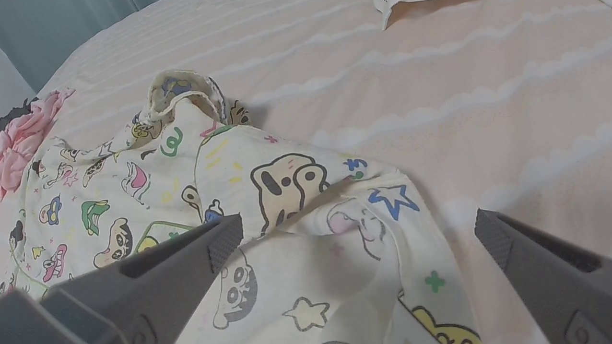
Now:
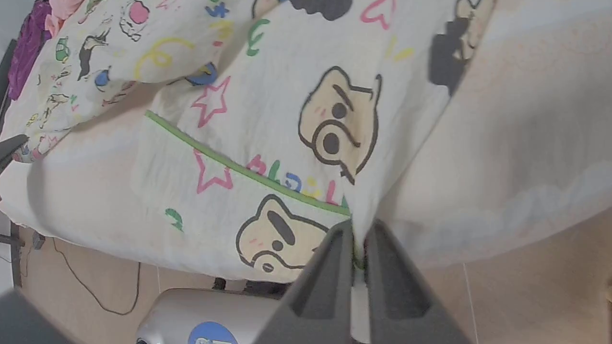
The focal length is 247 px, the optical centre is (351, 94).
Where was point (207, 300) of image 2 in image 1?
out of view
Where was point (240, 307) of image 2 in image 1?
out of view
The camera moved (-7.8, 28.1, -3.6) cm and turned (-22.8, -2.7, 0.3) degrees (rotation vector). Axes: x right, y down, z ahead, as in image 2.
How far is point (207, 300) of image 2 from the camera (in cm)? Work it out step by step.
Match in image 1: out of view, so can't triangulate
Depth by eye: about 23.9 cm
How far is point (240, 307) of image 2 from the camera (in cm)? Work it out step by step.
Match in image 1: out of view, so can't triangulate
Depth by eye: about 23.2 cm
